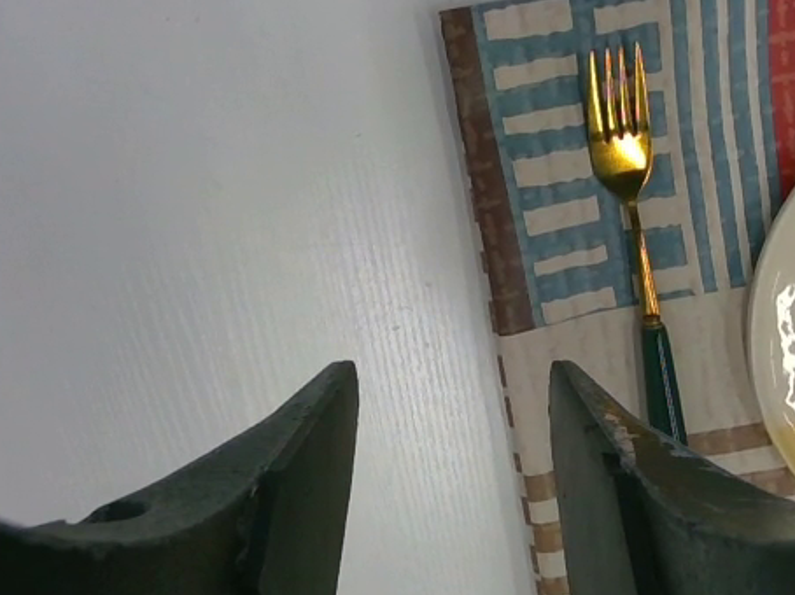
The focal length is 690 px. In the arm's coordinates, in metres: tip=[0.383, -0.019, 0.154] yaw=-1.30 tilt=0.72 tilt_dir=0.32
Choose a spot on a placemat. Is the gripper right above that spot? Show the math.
Placemat: pixel (774, 46)
Going straight down, the gripper lands at: (467, 279)
Gap right in the picture ≈ 0.118 m
Gap up in the picture ≈ 0.091 m
Picture right, in the arm's axes = (cos(yaw), sin(yaw)) = (cos(-1.30), sin(-1.30)) = (0.267, -0.964)
Picture up, in the arm's axes = (-sin(yaw), cos(yaw)) = (0.964, 0.267)
Move = gap right × picture right + gap up × picture up = 0.118 × (0.267, -0.964) + 0.091 × (0.964, 0.267) = (0.119, -0.089) m
Goal = tip + move = (0.383, -0.019) + (0.119, -0.089) = (0.502, -0.108) m
Length of the move = √(0.119² + (-0.089)²) = 0.149 m
Lined up (within 0.02 m)? 0.149 ≥ 0.02, so no
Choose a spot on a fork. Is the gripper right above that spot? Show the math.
Fork: pixel (619, 137)
Going straight down, the gripper lands at: (467, 279)
Gap right in the picture ≈ 0.059 m
Gap up in the picture ≈ 0.057 m
Picture right, in the arm's axes = (cos(yaw), sin(yaw)) = (cos(-1.30), sin(-1.30)) = (0.267, -0.964)
Picture up, in the arm's axes = (-sin(yaw), cos(yaw)) = (0.964, 0.267)
Move = gap right × picture right + gap up × picture up = 0.059 × (0.267, -0.964) + 0.057 × (0.964, 0.267) = (0.071, -0.042) m
Goal = tip + move = (0.383, -0.019) + (0.071, -0.042) = (0.454, -0.061) m
Length of the move = √(0.071² + (-0.042)²) = 0.082 m
Lined up (within 0.02 m)? 0.082 ≥ 0.02, so no
